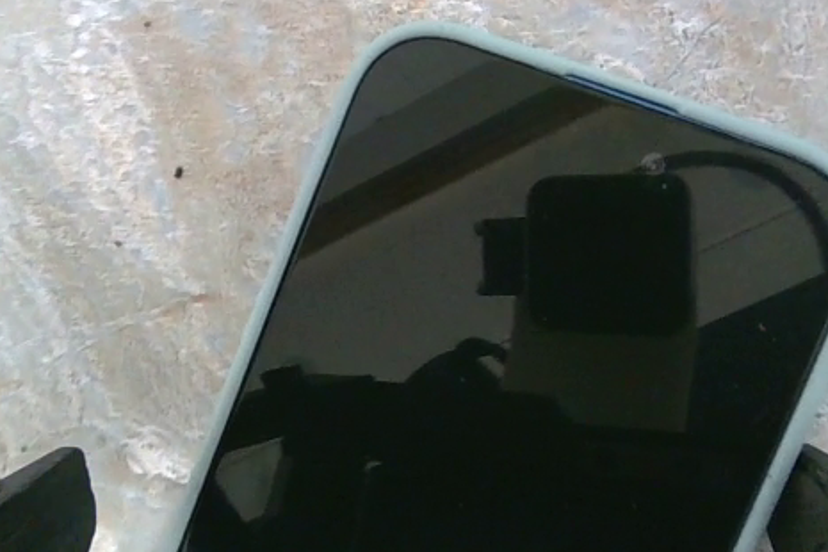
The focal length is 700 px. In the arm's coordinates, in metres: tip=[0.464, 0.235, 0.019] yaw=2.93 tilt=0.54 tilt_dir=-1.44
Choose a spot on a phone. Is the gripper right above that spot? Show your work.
Phone: pixel (519, 392)
Going straight down, the gripper lands at: (440, 475)
Offset right in the image ≈ 0.012 m
Offset up in the image ≈ 0.013 m
Image right, in the arm's axes = (cos(yaw), sin(yaw)) = (cos(2.93), sin(2.93)) = (-0.978, 0.210)
Image up, in the arm's axes = (-sin(yaw), cos(yaw)) = (-0.210, -0.978)
Move = offset right × image right + offset up × image up = 0.012 × (-0.978, 0.210) + 0.013 × (-0.210, -0.978) = (-0.014, -0.010) m
Target = tip + move = (0.464, 0.235) + (-0.014, -0.010) = (0.450, 0.225) m
Length of the move = √((-0.014)² + (-0.010)²) = 0.017 m
Lined up (within 0.02 m)? 0.017 < 0.02, so yes
